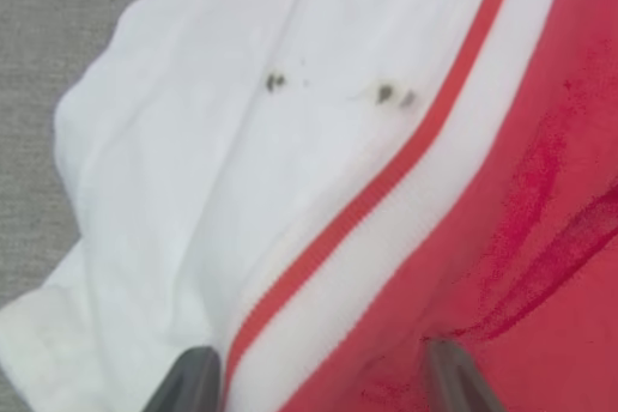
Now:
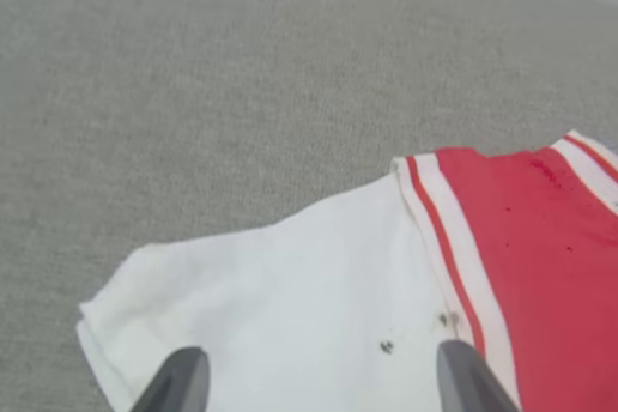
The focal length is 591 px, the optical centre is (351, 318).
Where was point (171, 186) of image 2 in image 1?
out of view
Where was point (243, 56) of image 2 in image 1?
out of view
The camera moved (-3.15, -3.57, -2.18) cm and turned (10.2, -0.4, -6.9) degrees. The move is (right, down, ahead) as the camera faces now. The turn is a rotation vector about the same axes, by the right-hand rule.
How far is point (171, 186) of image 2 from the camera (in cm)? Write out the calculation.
Match in image 1: out of view, so can't triangulate
Estimated depth ≈ 20.7 cm
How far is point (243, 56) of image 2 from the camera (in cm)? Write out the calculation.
Match in image 1: out of view, so can't triangulate
Estimated depth ≈ 25.5 cm
